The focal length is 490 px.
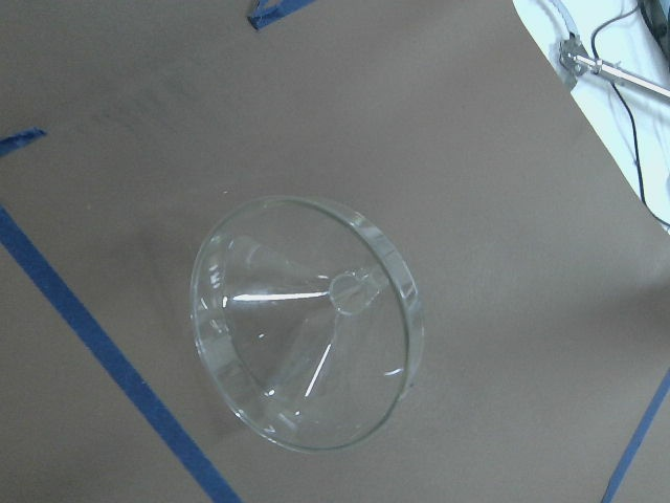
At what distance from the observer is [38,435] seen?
0.681 feet

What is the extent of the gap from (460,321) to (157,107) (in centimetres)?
22.2

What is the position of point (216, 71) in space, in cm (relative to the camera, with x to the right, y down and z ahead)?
(-6.9, -10.5, 28.1)

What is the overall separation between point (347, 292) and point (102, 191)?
0.463 feet

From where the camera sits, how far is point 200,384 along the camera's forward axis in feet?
0.789

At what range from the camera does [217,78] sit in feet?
0.920

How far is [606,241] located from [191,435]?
0.344 meters

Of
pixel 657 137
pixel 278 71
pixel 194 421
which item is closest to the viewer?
pixel 194 421

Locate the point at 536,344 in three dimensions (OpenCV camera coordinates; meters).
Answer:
(0.141, 0.063, 0.339)

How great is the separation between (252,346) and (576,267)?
0.848ft

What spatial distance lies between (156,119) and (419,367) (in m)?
0.207

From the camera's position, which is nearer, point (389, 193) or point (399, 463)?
point (399, 463)

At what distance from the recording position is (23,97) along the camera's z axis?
0.235 metres

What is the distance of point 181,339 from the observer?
24.2cm

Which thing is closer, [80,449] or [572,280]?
[80,449]

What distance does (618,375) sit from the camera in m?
0.367

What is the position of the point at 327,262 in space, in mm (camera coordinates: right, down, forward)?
(-5, 5, 284)

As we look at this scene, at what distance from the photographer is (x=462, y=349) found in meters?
0.312

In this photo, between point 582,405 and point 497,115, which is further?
point 497,115

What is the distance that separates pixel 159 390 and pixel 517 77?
347mm

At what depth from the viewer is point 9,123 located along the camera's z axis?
0.755ft

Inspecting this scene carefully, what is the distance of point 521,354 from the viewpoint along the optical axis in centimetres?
33.1

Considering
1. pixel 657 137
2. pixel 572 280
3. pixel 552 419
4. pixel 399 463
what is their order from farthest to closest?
pixel 657 137 > pixel 572 280 > pixel 552 419 > pixel 399 463
